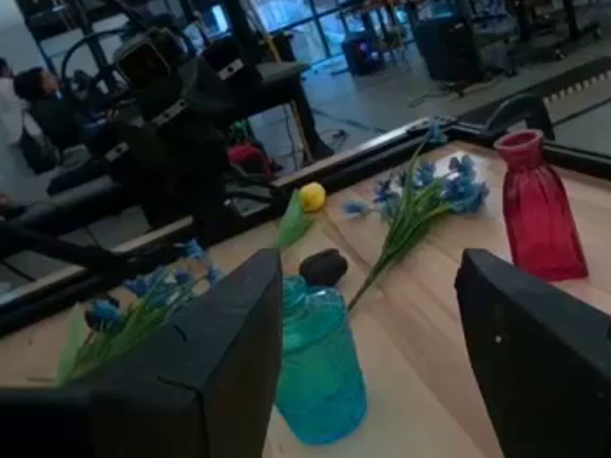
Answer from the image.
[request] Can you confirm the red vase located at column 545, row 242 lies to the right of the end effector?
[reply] yes
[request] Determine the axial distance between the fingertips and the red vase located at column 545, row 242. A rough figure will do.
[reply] 28 centimeters
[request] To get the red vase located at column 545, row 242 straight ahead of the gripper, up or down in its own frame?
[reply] down
